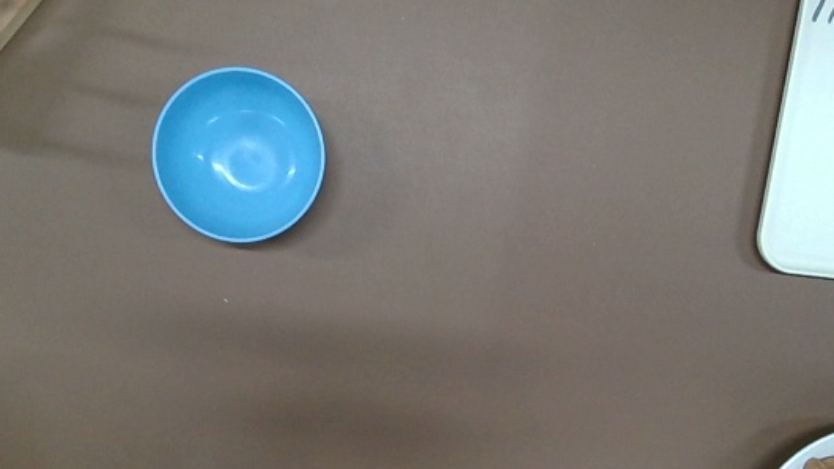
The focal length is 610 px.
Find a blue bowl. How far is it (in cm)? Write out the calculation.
Pixel: (239, 156)
Edges: (151, 155), (326, 155)
Size in the image = 326 - 151 = 175 px
Real size ≈ 13.6 cm
Distance = focal length * real size / size in the image = 610 * 13.6 / 175 = 47.4 cm
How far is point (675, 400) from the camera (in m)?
0.56
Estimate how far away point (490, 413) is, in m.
0.56
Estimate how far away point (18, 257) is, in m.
0.53
